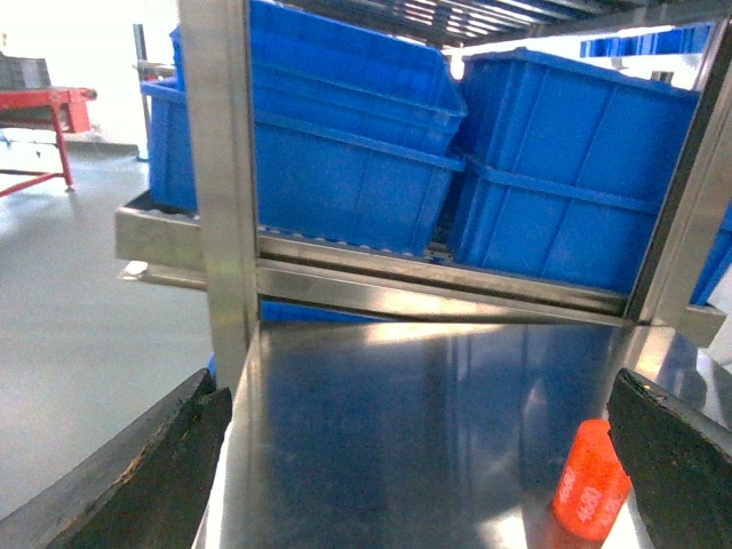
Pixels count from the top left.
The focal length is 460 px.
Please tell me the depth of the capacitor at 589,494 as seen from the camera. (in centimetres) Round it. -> 34 cm
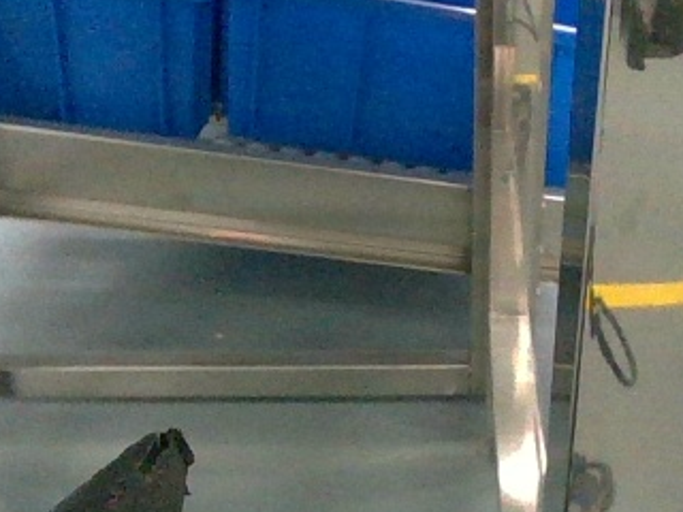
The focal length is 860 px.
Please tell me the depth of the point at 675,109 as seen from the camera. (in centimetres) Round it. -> 17 cm
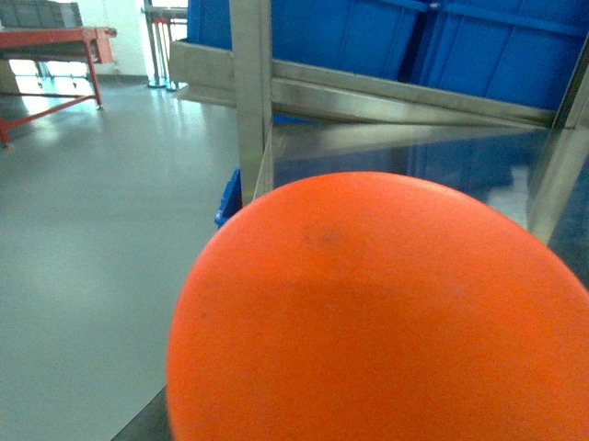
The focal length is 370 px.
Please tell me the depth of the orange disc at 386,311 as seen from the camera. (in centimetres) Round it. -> 6 cm
